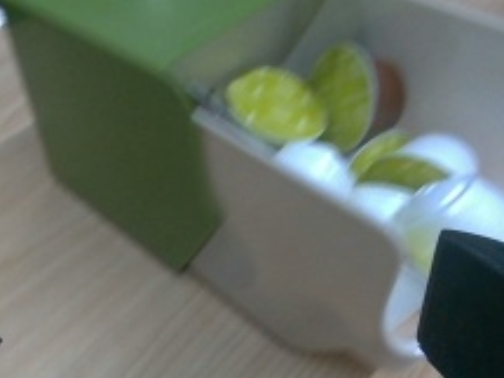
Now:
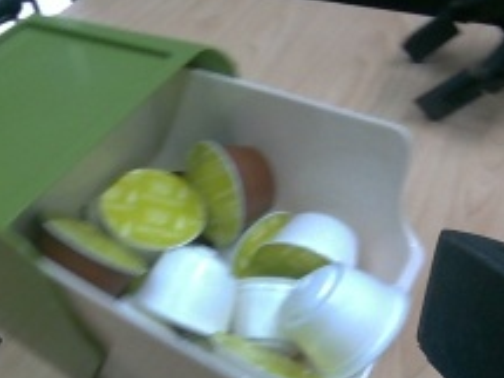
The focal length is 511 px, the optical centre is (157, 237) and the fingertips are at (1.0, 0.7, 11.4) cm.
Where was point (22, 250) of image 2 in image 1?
[179, 92]
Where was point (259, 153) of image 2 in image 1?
[393, 68]
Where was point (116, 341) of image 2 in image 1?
[238, 207]
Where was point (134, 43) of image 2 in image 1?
out of view
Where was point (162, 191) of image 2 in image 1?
[287, 92]
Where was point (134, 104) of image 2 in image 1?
out of view
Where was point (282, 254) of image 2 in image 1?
[399, 170]
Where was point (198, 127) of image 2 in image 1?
[331, 38]
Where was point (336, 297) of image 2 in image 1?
[463, 203]
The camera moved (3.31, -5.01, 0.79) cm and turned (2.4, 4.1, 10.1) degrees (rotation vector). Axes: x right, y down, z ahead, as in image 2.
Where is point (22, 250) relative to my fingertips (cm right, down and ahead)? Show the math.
Same point in image 1: (179, 92)
Lens distortion: small
Corrected for the turn = (179, 92) rotated by (-2.4, -4.1, -10.1) degrees = (119, 116)
Disparity in y = 116 - 250 = -134 px
Pixels from centre = 116 - 237 = -121 px
Depth = (focal length · move down - pixels from centre · move ahead) / disparity = (511 · (-5.01) - (-121) · 0.79) / (-134) = (-2560.11 - (-95.59)) / (-134) = -2464.52 / (-134) = 18.4 cm
Right of the camera = (x - centre x) · depth / focal length = (22 - 157) · 18.4 / 511 = -4.9 cm
Down from the camera = (y - centre y) · depth / focal length = (250 - 237) · 18.4 / 511 = 0.5 cm
Offset = (right, down, depth) - fingertips = (-4.9, 0.5, 18.4) - (1.0, 0.7, 11.4) = (-5.9, -0.2, 7.0) cm
Between the fingers? no
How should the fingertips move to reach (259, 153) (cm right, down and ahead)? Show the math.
Same point in image 1: (393, 68)
Lens distortion: small
Corrected for the turn = (393, 68) rotated by (-2.4, -4.1, -10.1) degrees = (318, 62)
Disparity in y = 62 - 153 = -91 px
Pixels from centre = 62 - 237 = -175 px
Depth = (focal length · move down - pixels from centre · move ahead) / disparity = (511 · (-5.01) - (-175) · 0.79) / (-91) = (-2560.11 - (-138.25)) / (-91) = -2421.86 / (-91) = 26.6 cm
Right of the camera = (x - centre x) · depth / focal length = (259 - 157) · 26.6 / 511 = 5.3 cm
Down from the camera = (y - centre y) · depth / focal length = (153 - 237) · 26.6 / 511 = -4.4 cm
Offset = (right, down, depth) - fingertips = (5.3, -4.4, 26.6) - (1.0, 0.7, 11.4) = (4.3, -5.1, 15.2) cm
Between the fingers? no
